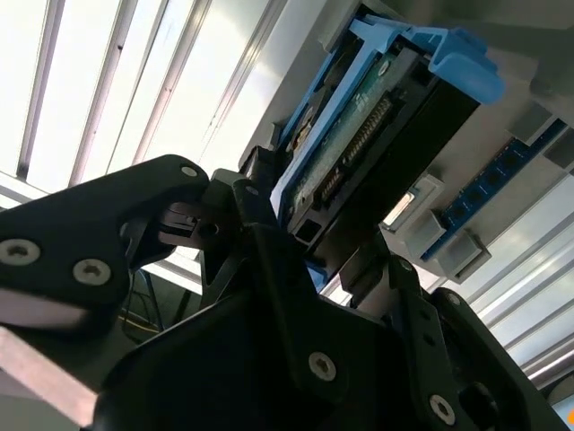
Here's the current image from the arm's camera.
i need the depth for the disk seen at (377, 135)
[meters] Somewhere near 0.098 m.
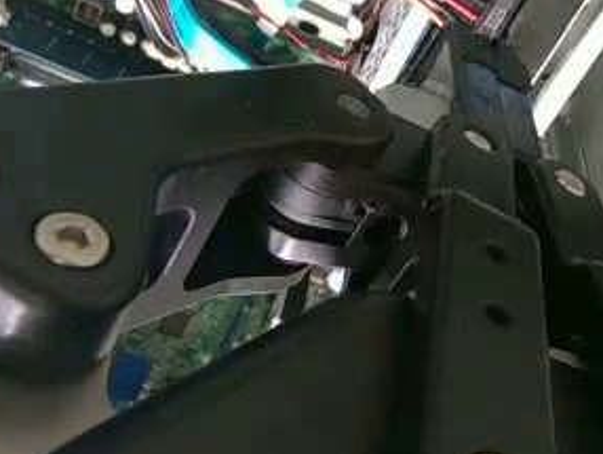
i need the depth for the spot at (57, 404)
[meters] Somewhere near 0.073 m.
